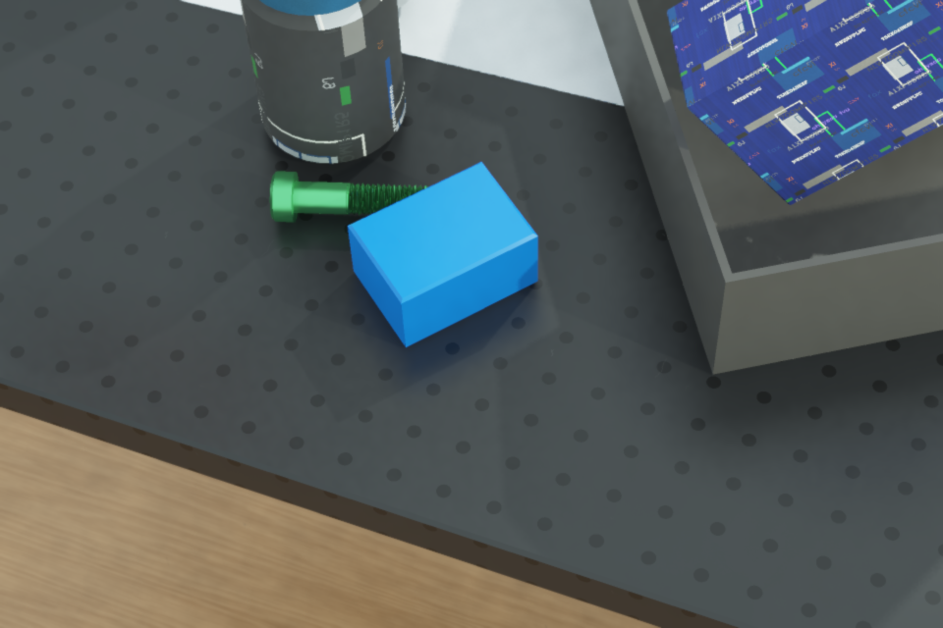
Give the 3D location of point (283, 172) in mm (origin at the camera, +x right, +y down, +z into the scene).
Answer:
(-92, -69, 963)

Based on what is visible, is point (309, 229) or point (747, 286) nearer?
point (747, 286)

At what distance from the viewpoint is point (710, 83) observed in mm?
850

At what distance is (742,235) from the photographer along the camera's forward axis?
0.956m

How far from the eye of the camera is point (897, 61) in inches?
33.12

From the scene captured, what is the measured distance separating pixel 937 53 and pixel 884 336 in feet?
0.479

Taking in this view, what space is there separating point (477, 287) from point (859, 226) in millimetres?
192

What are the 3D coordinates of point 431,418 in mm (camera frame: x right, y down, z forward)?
(-18, 48, 908)

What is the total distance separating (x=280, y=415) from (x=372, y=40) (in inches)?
7.14

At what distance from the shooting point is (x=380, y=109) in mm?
969

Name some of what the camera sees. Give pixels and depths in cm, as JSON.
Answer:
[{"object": "bolt", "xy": [330, 197], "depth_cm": 95.7}]

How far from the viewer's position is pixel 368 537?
68.37 inches

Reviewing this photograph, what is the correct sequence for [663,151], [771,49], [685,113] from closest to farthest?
[771,49]
[663,151]
[685,113]

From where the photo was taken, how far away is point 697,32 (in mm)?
870

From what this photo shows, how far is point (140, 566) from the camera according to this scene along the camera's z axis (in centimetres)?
172.7

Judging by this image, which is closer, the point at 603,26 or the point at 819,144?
the point at 819,144

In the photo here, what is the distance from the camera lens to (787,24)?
83.8cm

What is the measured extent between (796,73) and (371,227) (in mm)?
211
